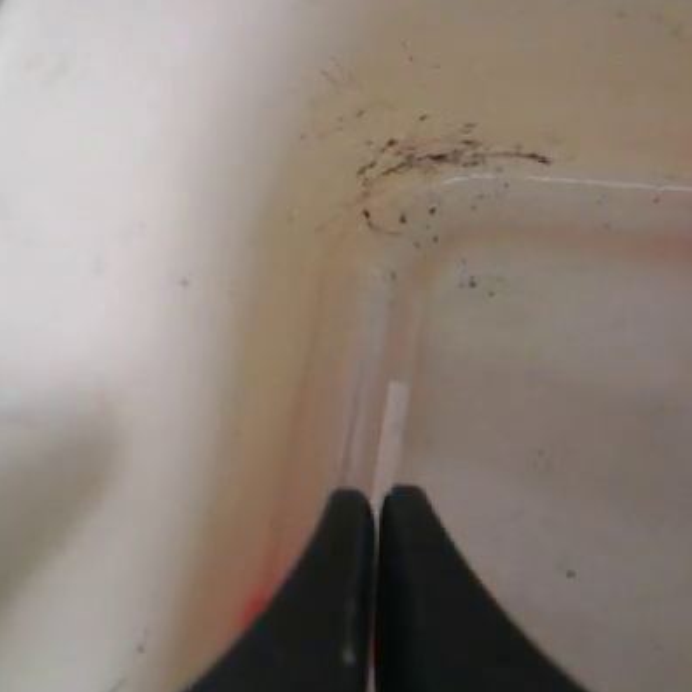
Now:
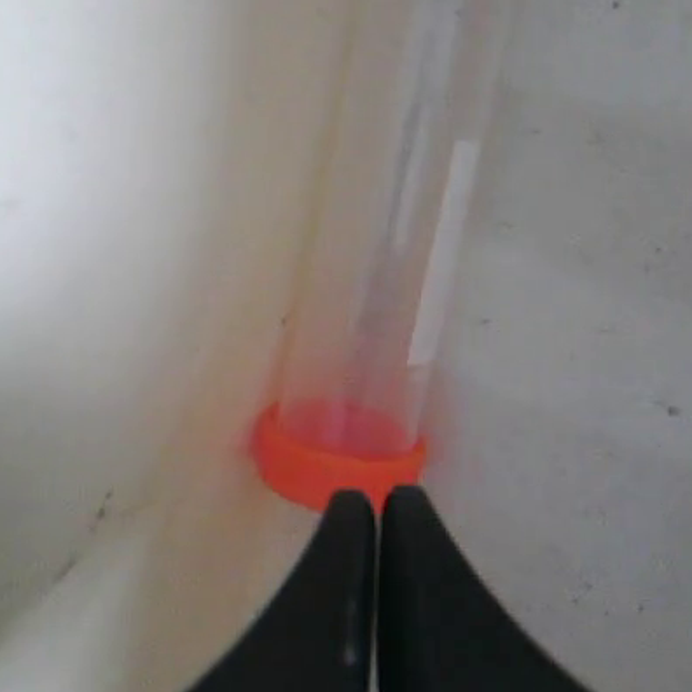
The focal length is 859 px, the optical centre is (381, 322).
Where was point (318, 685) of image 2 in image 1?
on the gripper
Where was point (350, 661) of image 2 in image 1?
on the gripper
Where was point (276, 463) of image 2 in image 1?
hidden
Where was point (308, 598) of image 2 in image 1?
on the gripper
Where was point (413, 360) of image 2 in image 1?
hidden
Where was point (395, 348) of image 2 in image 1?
hidden
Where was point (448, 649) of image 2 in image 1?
on the gripper
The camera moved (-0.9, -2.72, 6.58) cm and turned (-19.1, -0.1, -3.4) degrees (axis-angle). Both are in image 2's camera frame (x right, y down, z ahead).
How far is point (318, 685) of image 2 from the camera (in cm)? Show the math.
In image 1: it moves with the camera, so can't triangulate
Estimated depth: about 7.1 cm
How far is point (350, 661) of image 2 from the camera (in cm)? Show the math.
In image 1: it moves with the camera, so can't triangulate
Estimated depth: about 7.6 cm
